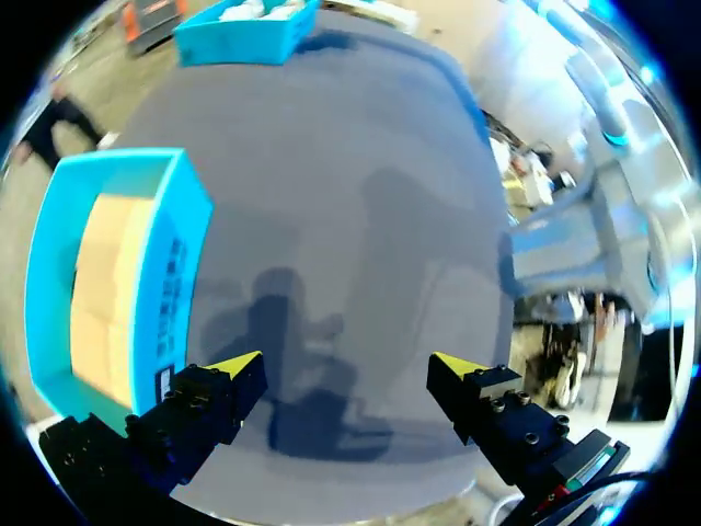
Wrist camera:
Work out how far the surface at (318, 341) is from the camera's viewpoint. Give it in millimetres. about 314mm
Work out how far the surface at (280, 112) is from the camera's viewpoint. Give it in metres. about 0.36m
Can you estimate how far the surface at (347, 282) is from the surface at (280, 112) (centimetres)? about 35cm
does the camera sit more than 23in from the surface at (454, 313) no
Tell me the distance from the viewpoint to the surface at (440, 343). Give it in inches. about 15in
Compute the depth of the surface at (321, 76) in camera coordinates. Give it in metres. about 0.41m
